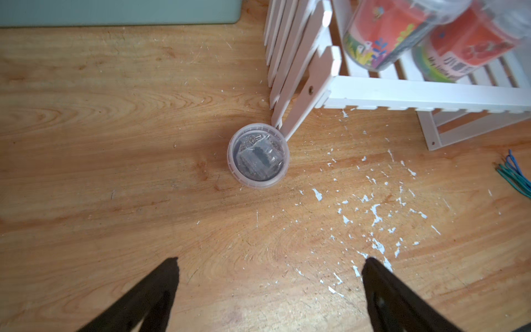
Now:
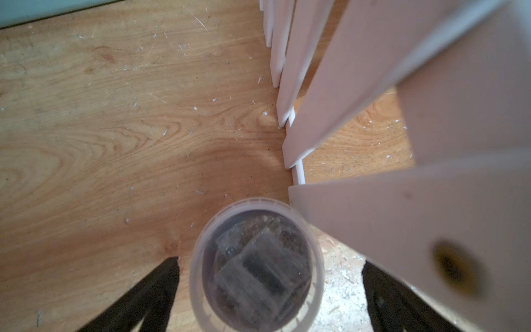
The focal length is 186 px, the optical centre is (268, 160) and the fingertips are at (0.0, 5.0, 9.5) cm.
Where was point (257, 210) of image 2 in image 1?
[261, 128]
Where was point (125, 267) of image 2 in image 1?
[171, 172]
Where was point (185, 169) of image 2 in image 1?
[213, 123]
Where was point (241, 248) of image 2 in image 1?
[252, 144]
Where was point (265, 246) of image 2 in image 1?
[263, 145]
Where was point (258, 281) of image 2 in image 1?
[259, 159]
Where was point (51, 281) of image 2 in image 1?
[123, 174]
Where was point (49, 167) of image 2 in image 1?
[128, 109]
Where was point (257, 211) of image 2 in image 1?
[261, 130]
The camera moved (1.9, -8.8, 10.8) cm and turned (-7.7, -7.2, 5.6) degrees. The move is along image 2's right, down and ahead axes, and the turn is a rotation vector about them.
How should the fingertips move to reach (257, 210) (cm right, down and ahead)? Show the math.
In image 1: (261, 128)
Lens distortion: small
Corrected for the turn = (261, 128) rotated by (7.7, 7.2, -5.6) degrees = (280, 101)
Shift in y = 101 - 210 = -109 px
Pixels from centre = 101 - 160 = -59 px
Depth = (focal length * move down - pixels from centre * move ahead) / shift = (186 * (-8.8) - (-59) * 10.8) / (-109) = (-1636.8 - (-637.2)) / (-109) = -999.6 / (-109) = 9.2 cm
Right of the camera ~ -0.5 cm
Down from the camera ~ 2.3 cm
From the fingertips = (right, down, depth) - fingertips = (-0.5, 2.3, 9.2) - (0.0, 5.0, 9.5) = (-0.5, -2.7, -0.3) cm
If I closed now, would that point be between the fingertips? no
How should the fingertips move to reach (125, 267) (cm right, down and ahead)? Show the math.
In image 1: (171, 172)
Lens distortion: small
Corrected for the turn = (171, 172) rotated by (7.7, 7.2, -5.6) degrees = (200, 155)
Shift in y = 155 - 267 = -112 px
Pixels from centre = 155 - 160 = -5 px
Depth = (focal length * move down - pixels from centre * move ahead) / shift = (186 * (-8.8) - (-5) * 10.8) / (-112) = (-1636.8 - (-54)) / (-112) = -1582.8 / (-112) = 14.1 cm
Right of the camera ~ -10.9 cm
Down from the camera ~ 7.6 cm
From the fingertips = (right, down, depth) - fingertips = (-10.9, 7.6, 14.1) - (0.0, 5.0, 9.5) = (-10.9, 2.6, 4.6) cm
If I closed now, would that point be between the fingertips? no
